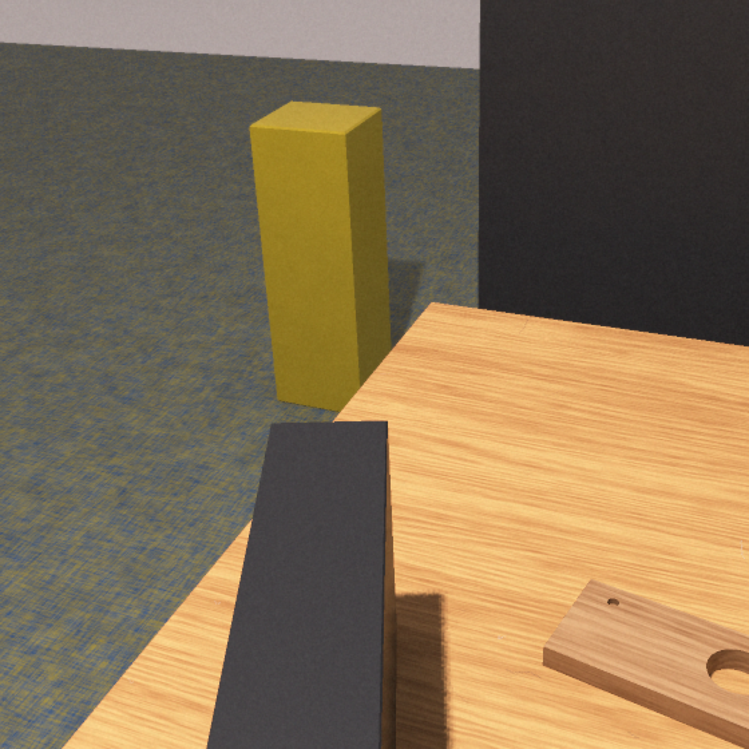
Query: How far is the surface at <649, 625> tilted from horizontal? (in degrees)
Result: 0
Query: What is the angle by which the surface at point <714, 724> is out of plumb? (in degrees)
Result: 0
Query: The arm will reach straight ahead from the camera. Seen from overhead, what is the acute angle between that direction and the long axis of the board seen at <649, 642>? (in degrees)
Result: 55
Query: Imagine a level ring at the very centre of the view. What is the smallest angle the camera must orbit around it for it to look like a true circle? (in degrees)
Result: 60
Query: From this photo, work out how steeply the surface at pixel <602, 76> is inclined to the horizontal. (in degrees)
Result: 90
